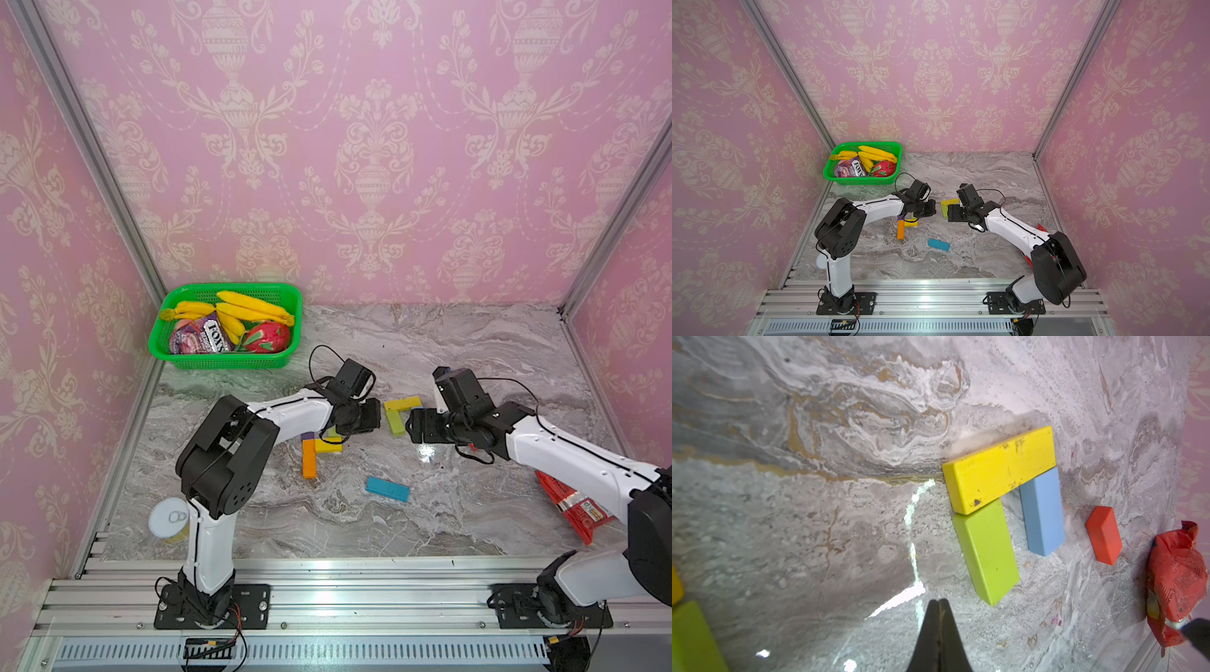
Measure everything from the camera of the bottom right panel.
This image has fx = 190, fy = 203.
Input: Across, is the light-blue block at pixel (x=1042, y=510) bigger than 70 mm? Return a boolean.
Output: false
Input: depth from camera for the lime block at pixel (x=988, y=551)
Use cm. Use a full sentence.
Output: The camera sees the lime block at pixel (x=988, y=551) at a depth of 11.6 cm.
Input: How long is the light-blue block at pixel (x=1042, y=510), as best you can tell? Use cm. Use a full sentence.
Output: Lengthwise, the light-blue block at pixel (x=1042, y=510) comes in at around 6.0 cm.
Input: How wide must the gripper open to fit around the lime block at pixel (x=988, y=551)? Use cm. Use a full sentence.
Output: Measured across, the lime block at pixel (x=988, y=551) comes to 3.3 cm.
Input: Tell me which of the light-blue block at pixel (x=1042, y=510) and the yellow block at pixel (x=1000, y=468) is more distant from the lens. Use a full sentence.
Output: Given the light-blue block at pixel (x=1042, y=510) and the yellow block at pixel (x=1000, y=468), the farther one from the lens is the light-blue block.
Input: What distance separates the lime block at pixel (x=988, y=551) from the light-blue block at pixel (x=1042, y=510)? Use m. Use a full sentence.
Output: Between the lime block at pixel (x=988, y=551) and the light-blue block at pixel (x=1042, y=510), the distance is 0.056 m.
